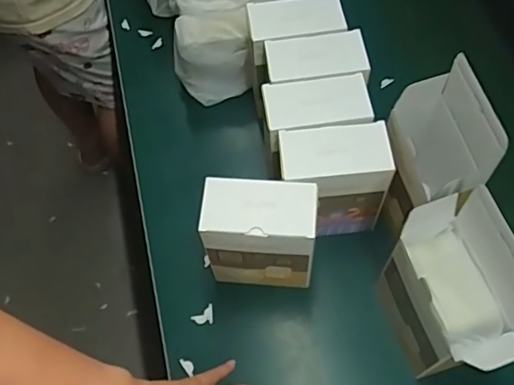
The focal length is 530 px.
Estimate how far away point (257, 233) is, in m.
0.590
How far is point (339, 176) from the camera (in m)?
0.610
